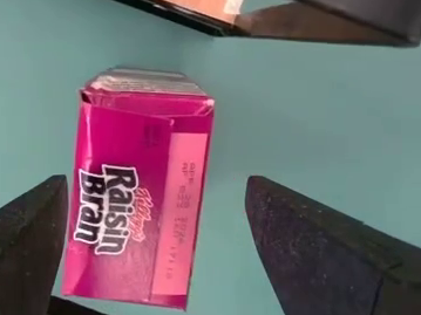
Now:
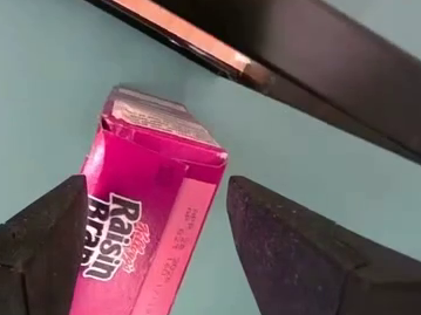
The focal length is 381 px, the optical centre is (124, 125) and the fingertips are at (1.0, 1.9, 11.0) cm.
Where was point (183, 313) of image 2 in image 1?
[206, 270]
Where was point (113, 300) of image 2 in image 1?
[131, 272]
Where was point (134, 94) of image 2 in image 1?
[128, 71]
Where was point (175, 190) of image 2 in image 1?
[166, 148]
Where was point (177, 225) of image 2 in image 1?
[177, 182]
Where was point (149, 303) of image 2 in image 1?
[168, 268]
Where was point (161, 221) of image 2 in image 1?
[159, 183]
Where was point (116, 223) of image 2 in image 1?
[115, 194]
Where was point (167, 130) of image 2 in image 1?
[149, 90]
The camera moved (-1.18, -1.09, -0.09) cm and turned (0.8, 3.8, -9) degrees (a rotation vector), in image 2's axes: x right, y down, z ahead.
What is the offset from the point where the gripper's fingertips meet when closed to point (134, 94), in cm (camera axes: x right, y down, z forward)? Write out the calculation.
Match in image 1: (128, 71)
Lens distortion: small
Corrected for the turn = (128, 71) rotated by (-0.8, -3.8, 9) degrees = (111, 76)
Parallax in x = 111 - 134 = -23 px
Pixels from centre = 111 - 124 = -13 px
Depth = (focal length * move right - pixels from centre * move ahead) / parallax = (381 * (-1.18) - (-13) * (-0.09)) / (-23) = (-449.58 - 1.17) / (-23) = -450.75 / (-23) = 19.6 cm
Right of the camera = (x - centre x) * depth / focal length = (134 - 124) * 19.6 / 381 = 0.5 cm
Down from the camera = (y - centre y) * depth / focal length = (94 - 125) * 19.6 / 381 = -1.6 cm
Offset = (right, down, depth) - fingertips = (0.5, -1.6, 19.6) - (1.0, 1.9, 11.0) = (-0.5, -3.5, 8.6) cm
Between the fingers? no
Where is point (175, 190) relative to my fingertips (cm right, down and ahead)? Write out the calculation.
Match in image 1: (166, 148)
Lens distortion: small
Corrected for the turn = (166, 148) rotated by (-0.8, -3.8, 9) degrees = (136, 157)
Parallax in x = 136 - 175 = -39 px
Pixels from centre = 136 - 124 = 12 px
Depth = (focal length * move right - pixels from centre * move ahead) / parallax = (381 * (-1.18) - 12 * (-0.09)) / (-39) = (-449.58 - (-1.08)) / (-39) = -448.5 / (-39) = 11.5 cm
Right of the camera = (x - centre x) * depth / focal length = (175 - 124) * 11.5 / 381 = 1.5 cm
Down from the camera = (y - centre y) * depth / focal length = (190 - 125) * 11.5 / 381 = 2.0 cm
Offset = (right, down, depth) - fingertips = (1.5, 2.0, 11.5) - (1.0, 1.9, 11.0) = (0.5, 0.1, 0.5) cm
Between the fingers? yes
